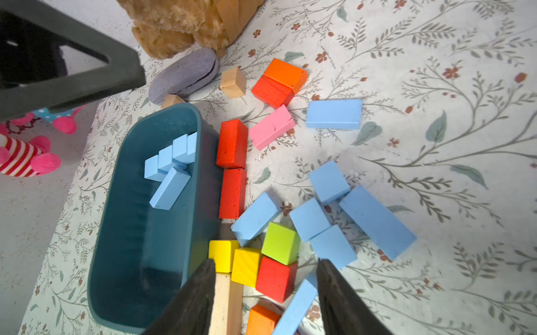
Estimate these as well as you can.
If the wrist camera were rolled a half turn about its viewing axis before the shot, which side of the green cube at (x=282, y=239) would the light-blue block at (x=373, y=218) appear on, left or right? left
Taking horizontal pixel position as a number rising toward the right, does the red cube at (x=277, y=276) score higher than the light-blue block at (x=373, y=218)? no
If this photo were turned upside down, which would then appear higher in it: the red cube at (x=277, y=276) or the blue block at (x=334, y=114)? the red cube
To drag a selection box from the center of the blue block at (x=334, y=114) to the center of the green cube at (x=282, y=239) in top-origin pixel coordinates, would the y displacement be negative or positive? positive
